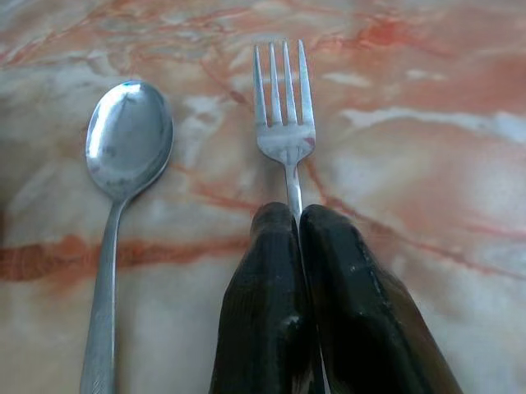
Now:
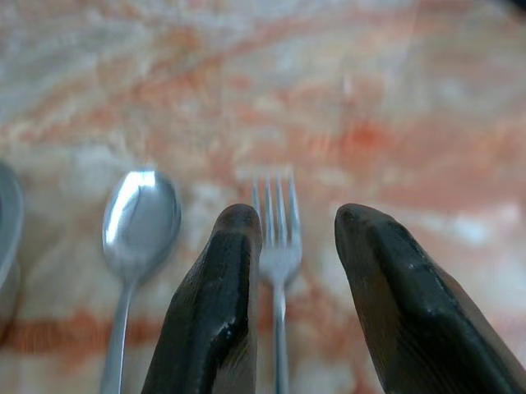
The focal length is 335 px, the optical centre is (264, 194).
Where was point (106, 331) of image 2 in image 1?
[97, 254]
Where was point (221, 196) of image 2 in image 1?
[219, 108]
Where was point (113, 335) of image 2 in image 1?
[104, 258]
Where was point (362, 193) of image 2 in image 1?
[382, 94]
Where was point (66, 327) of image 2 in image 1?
[55, 253]
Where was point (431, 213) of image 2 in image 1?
[465, 111]
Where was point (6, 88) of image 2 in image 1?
out of view
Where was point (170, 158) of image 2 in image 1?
[159, 71]
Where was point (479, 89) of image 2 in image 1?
out of view
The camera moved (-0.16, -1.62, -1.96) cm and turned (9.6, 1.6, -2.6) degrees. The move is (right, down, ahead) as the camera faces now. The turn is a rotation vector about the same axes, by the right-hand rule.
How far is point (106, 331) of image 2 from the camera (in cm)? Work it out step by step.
Same point in image 1: (97, 254)
Lens distortion: small
With the camera's turn undone = (97, 254) rotated by (-9.6, -1.6, 2.6) degrees = (73, 307)
Shift in x = 73 - 106 = -33 px
Pixels from centre = 73 - 264 = -191 px
Depth = (focal length * move right - pixels from centre * move ahead) / shift = (335 * (-0.16) - (-191) * (-1.96)) / (-33) = (-53.6 - 374.36) / (-33) = -427.96 / (-33) = 13.0 cm
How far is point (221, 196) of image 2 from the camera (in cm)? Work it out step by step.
Same point in image 1: (219, 108)
Lens distortion: small
With the camera's turn undone = (219, 108) rotated by (-9.6, -1.6, 2.6) degrees = (213, 164)
Shift in y = 164 - 196 = -32 px
Pixels from centre = 164 - 194 = -30 px
Depth = (focal length * move down - pixels from centre * move ahead) / shift = (335 * (-1.62) - (-30) * (-1.96)) / (-32) = (-542.7 - 58.8) / (-32) = -601.5 / (-32) = 18.8 cm
